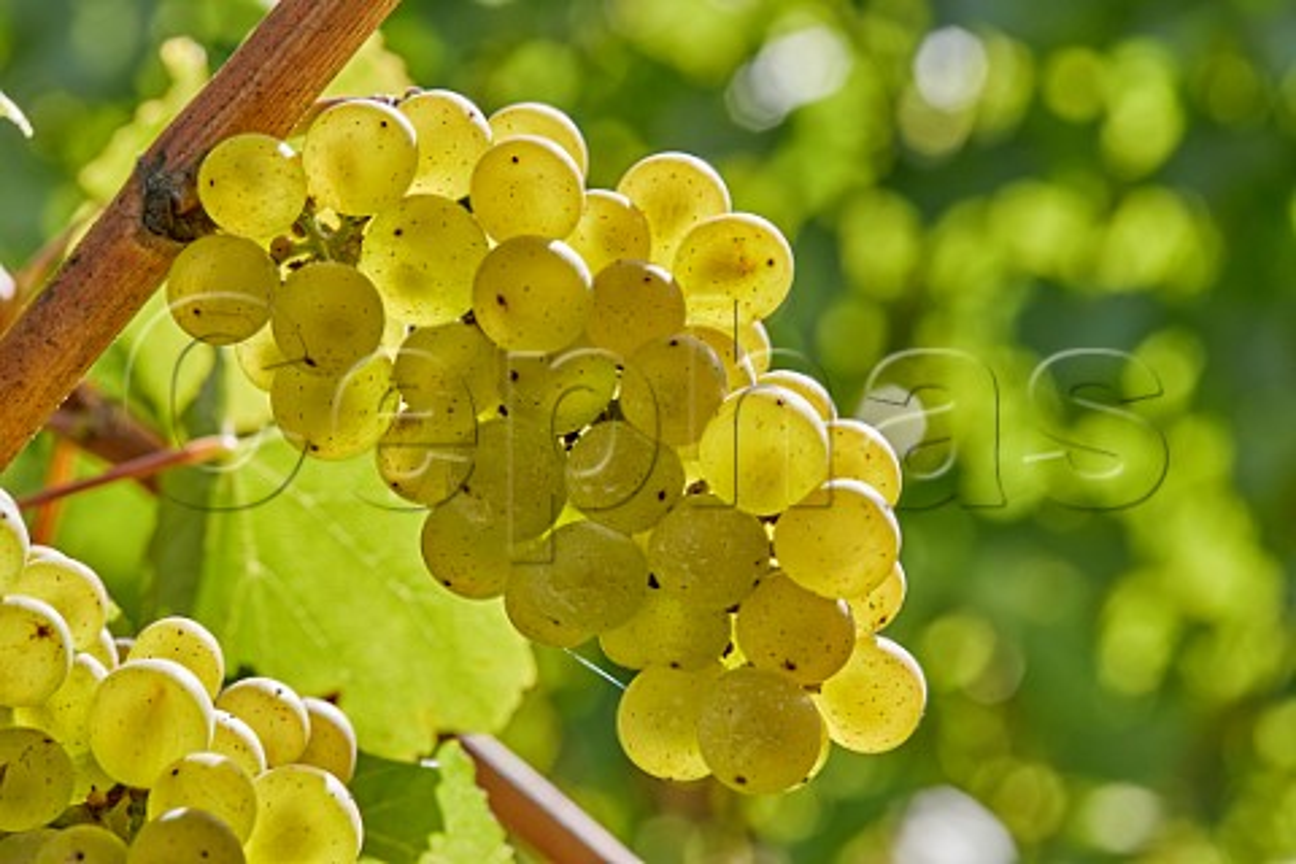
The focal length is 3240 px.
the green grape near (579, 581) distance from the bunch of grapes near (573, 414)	20 mm
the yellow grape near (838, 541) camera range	357 mm
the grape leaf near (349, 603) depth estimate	495 mm
